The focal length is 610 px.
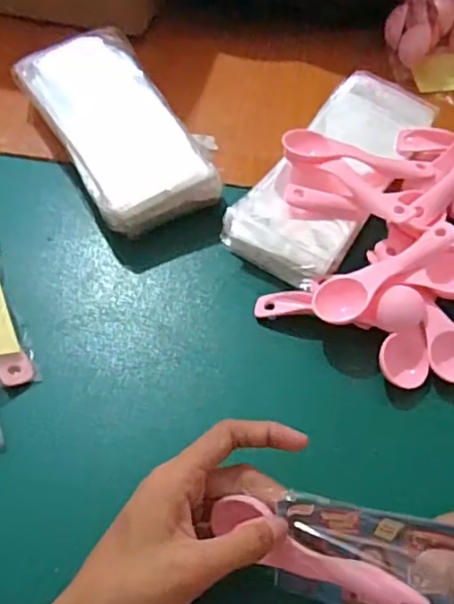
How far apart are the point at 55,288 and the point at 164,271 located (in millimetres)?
75

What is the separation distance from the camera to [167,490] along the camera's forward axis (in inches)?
11.16

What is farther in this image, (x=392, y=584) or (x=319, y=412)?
(x=319, y=412)

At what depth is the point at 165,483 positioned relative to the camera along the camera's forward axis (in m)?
0.286

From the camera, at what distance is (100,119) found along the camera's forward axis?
475 mm

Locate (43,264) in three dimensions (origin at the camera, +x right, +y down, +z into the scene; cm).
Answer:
(-12.7, -2.4, 45.1)

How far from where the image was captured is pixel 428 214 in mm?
431

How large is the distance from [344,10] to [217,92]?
0.458 feet

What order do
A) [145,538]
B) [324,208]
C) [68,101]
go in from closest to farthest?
1. [145,538]
2. [324,208]
3. [68,101]

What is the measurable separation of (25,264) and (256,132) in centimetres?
21.7

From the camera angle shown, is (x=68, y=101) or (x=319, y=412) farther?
(x=68, y=101)

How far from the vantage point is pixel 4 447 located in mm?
380

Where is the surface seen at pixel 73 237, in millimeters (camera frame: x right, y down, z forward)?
(-108, -44, 460)

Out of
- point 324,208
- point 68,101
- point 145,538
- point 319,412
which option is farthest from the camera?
point 68,101

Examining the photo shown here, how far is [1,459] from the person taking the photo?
377mm

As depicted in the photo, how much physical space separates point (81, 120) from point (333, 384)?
267 mm

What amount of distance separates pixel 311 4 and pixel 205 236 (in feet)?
0.848

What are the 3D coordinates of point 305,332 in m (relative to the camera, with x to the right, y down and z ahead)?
(0.055, 0.022, 0.419)

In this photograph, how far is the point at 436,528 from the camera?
0.265 metres

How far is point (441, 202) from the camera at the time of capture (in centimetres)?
42.9

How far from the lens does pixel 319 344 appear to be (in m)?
0.414

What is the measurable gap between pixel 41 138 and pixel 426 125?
306 millimetres
